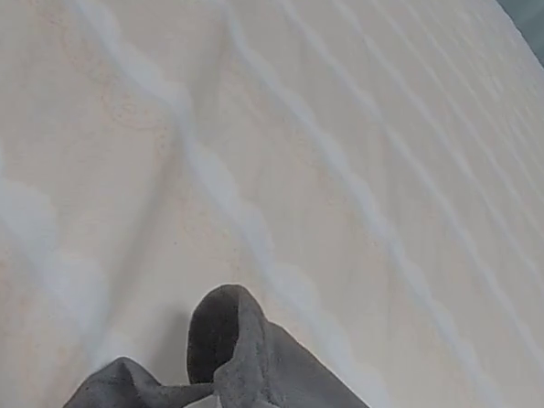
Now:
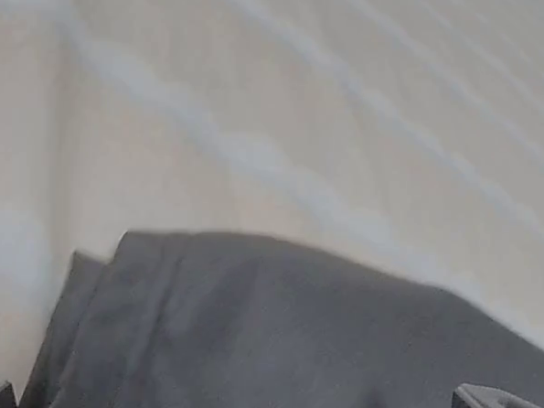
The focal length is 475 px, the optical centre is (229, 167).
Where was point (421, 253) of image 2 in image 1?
out of view
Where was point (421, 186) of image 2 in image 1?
[424, 360]
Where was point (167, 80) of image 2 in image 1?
[245, 199]
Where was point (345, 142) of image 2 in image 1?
[372, 301]
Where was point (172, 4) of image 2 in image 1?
[270, 131]
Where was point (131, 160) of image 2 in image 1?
[195, 258]
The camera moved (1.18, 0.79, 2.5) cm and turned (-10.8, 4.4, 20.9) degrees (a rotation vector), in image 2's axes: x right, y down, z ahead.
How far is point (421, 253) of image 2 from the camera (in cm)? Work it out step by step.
In image 1: out of view, so can't triangulate
Estimated depth ~ 18.4 cm
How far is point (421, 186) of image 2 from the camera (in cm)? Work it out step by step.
In image 1: (424, 360)
Lens distortion: too large to triangulate
Estimated depth ~ 20.8 cm
